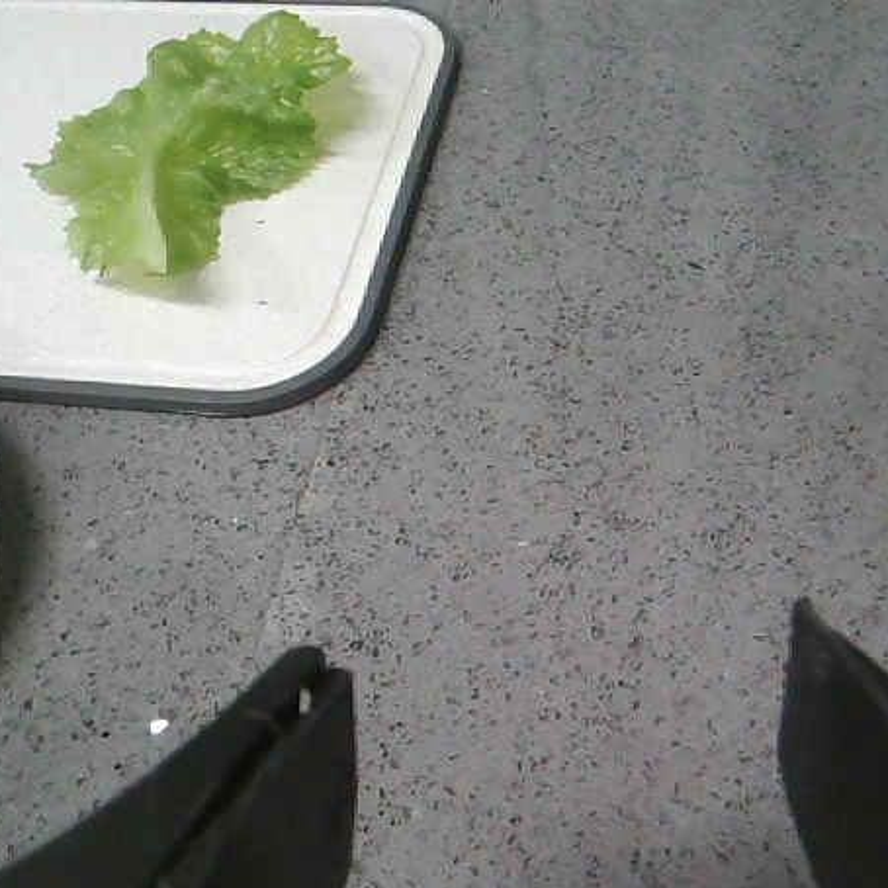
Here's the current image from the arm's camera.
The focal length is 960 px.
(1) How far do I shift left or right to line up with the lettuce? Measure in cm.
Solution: Just about 13.8 cm to the left.
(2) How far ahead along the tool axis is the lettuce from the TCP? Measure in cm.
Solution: Looks like 31.0 cm.
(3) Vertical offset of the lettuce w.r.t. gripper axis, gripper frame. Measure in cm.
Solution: Nudge it 5.3 cm up.
